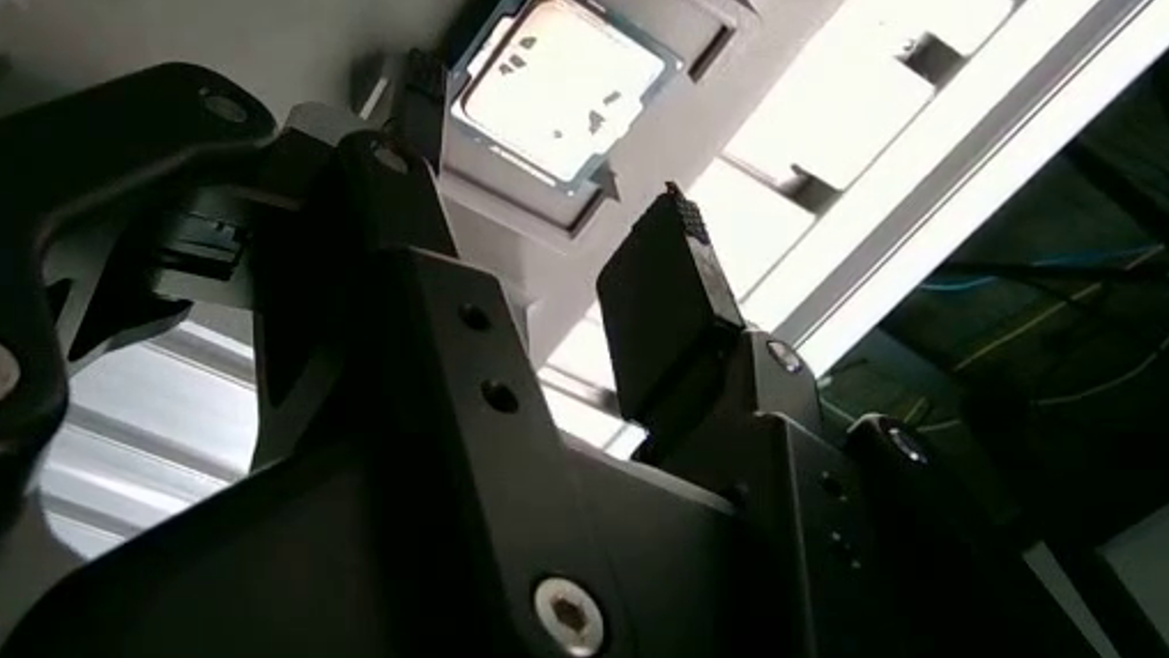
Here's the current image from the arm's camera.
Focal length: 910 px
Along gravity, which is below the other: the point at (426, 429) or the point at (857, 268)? It's the point at (857, 268).
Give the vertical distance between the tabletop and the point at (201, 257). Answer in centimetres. It's 8.9 cm up.
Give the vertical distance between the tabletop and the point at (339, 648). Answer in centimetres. It's 14.4 cm up.
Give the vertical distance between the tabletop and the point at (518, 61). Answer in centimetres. Its height is 1.6 cm.
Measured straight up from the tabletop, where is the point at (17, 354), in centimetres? It's 12.7 cm up.
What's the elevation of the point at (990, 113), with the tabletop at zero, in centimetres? Its height is 0.0 cm.
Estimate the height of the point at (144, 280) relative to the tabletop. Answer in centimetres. Its height is 9.1 cm.
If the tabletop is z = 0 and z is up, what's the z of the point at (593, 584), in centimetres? It's 13.9 cm up.
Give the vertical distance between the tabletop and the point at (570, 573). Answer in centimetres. Its height is 13.9 cm.
